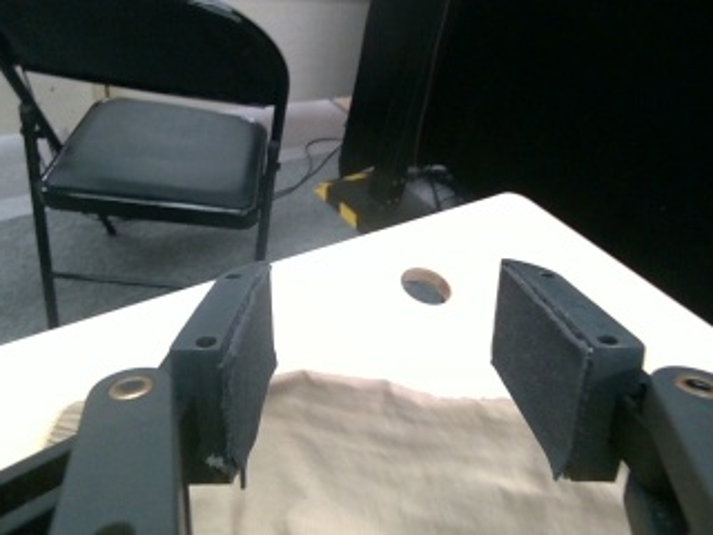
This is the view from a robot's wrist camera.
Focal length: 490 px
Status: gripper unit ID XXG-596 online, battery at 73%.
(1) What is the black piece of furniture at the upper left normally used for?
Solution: Sitting on
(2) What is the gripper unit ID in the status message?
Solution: XXG-596
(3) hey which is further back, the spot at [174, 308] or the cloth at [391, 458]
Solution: The spot at [174, 308]
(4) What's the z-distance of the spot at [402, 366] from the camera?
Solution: About 38.1 cm
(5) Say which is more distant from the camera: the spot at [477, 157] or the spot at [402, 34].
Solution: The spot at [477, 157]
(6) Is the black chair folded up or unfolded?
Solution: Unfolded
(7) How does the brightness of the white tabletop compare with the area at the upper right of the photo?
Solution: The tabletop is much brighter
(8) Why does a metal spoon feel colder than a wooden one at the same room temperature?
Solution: Metal conducts heat away from your hand faster than wood does.
